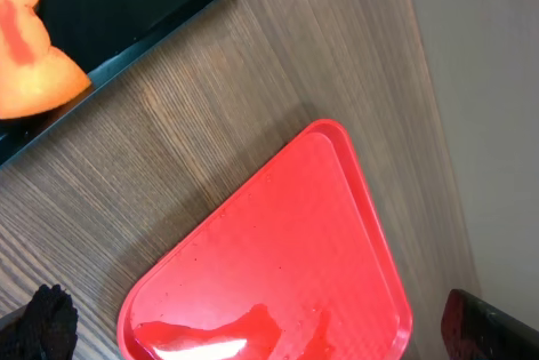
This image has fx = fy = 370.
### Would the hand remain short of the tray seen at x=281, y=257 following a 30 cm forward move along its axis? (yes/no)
no

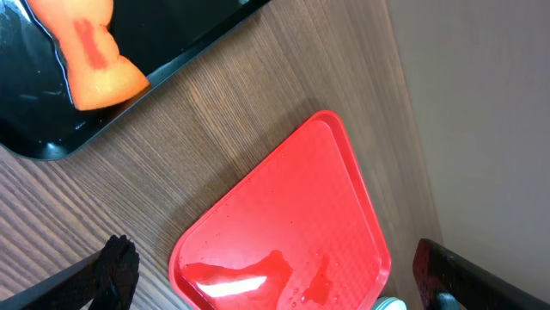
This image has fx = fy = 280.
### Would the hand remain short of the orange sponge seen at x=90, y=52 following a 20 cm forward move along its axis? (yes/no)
no

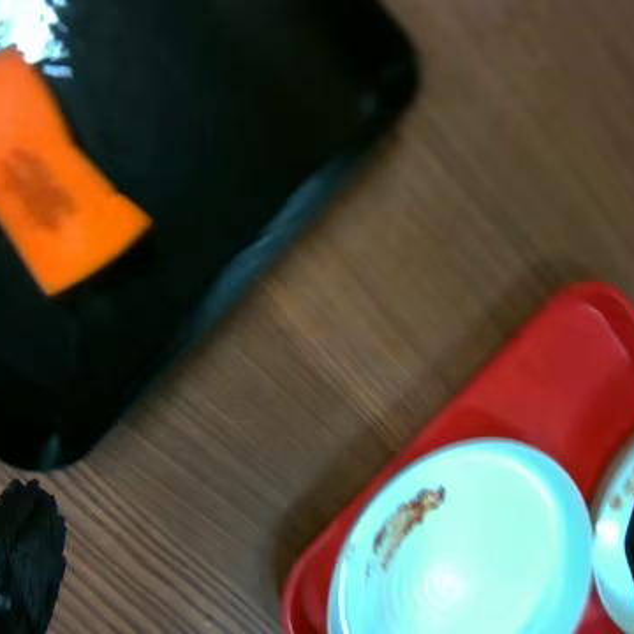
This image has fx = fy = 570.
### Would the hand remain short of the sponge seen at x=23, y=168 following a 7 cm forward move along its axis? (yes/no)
yes

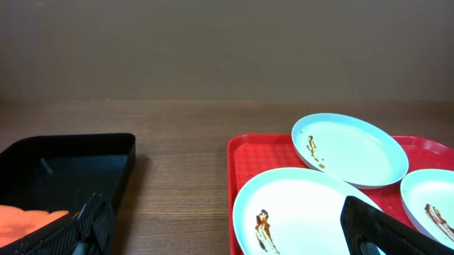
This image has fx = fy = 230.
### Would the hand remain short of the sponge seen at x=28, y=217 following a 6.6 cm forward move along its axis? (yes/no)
yes

